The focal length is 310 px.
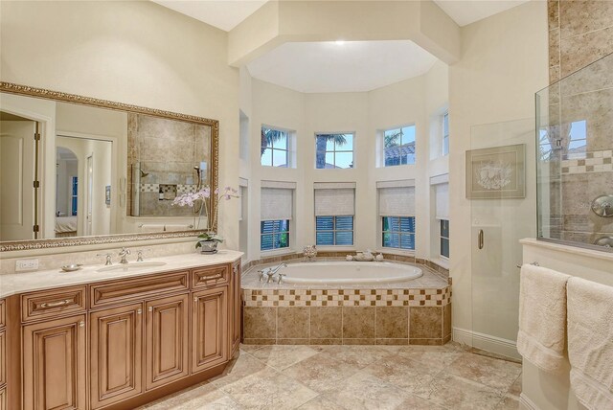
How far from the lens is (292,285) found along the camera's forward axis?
9.99 feet

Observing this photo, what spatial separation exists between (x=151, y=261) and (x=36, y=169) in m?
0.95

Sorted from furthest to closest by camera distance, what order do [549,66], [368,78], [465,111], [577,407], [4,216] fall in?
[368,78] → [465,111] → [549,66] → [4,216] → [577,407]

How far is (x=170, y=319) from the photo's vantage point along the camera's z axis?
2129 mm

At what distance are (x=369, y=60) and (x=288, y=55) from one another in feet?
3.12

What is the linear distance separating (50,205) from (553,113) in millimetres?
3509

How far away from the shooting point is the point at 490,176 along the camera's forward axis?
283 centimetres

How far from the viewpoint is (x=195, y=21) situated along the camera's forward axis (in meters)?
2.80

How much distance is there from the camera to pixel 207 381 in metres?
2.34

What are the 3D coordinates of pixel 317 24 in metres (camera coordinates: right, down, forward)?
(0.09, -1.48, 2.56)

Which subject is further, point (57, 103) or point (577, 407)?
point (57, 103)

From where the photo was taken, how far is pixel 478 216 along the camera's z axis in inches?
114

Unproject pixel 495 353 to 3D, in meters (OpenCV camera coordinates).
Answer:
(1.67, 1.32, 2.75)

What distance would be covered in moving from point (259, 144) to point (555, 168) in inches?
123

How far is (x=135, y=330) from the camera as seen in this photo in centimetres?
198

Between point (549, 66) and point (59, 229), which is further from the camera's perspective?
point (549, 66)

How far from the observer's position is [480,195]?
2.89 metres

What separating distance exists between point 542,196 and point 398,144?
2491 millimetres

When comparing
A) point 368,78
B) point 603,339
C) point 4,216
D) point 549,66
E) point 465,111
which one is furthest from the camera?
point 368,78

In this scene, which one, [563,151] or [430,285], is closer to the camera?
[563,151]

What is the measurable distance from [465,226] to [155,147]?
291 cm

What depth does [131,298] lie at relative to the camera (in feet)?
6.45

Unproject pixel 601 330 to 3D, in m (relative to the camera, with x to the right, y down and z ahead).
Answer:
(1.20, 0.51, 1.27)
